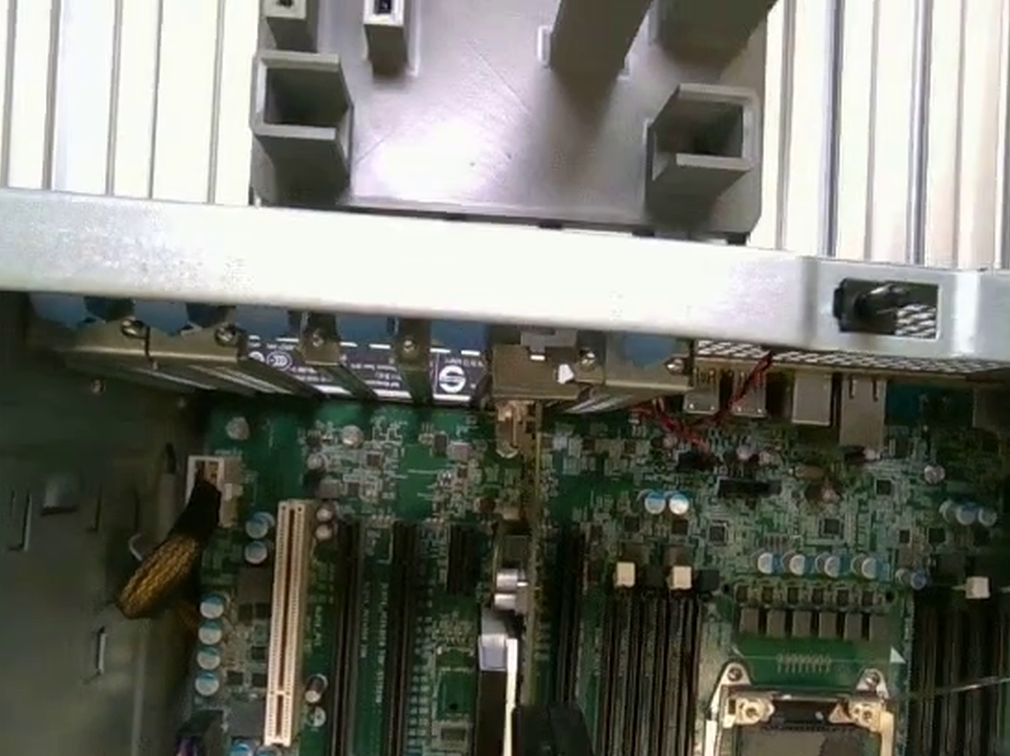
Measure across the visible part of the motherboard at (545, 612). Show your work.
Physical span: about 27.1 cm
Endpoints: (202, 612), (912, 612)
Apparent span = 912 - 202 = 710 px
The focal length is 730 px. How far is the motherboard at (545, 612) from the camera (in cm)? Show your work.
Distance = focal length * physical span / apparent span = 730 * 27.1 / 710 = 27.9 cm
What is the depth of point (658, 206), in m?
0.296
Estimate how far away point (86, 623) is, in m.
0.199
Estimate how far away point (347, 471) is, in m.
0.272
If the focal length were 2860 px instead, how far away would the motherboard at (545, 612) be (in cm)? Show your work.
Distance = focal length * physical span / apparent span = 2860 * 27.1 / 710 = 109.2 cm
